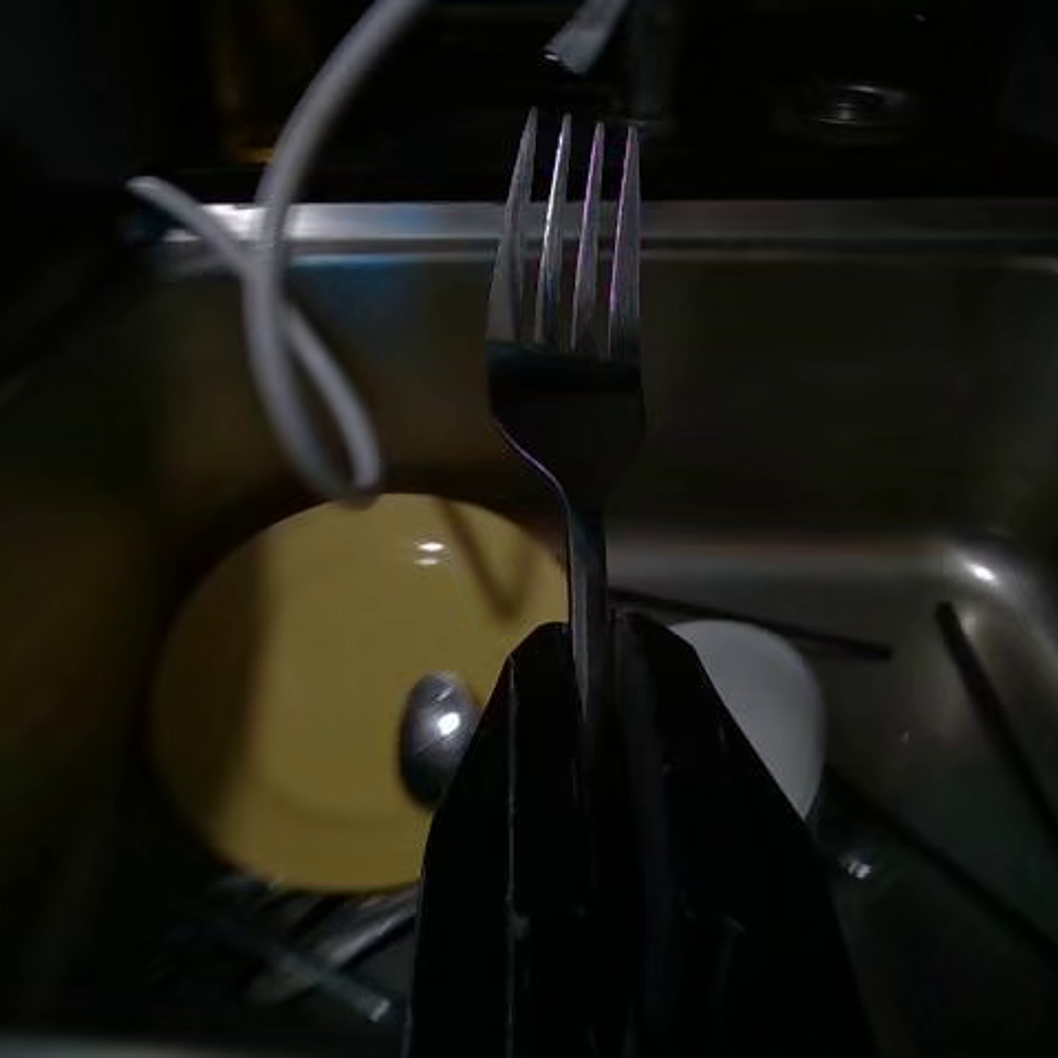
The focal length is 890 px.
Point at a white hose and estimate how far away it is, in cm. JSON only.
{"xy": [265, 300], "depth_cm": 30.8}
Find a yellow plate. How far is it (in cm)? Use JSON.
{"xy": [333, 671], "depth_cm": 43.3}
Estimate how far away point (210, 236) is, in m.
0.43
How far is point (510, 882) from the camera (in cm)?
6.6
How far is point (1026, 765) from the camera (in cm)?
39.9
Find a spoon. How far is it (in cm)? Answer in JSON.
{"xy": [433, 726], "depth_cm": 40.4}
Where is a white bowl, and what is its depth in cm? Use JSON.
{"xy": [763, 693], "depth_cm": 33.9}
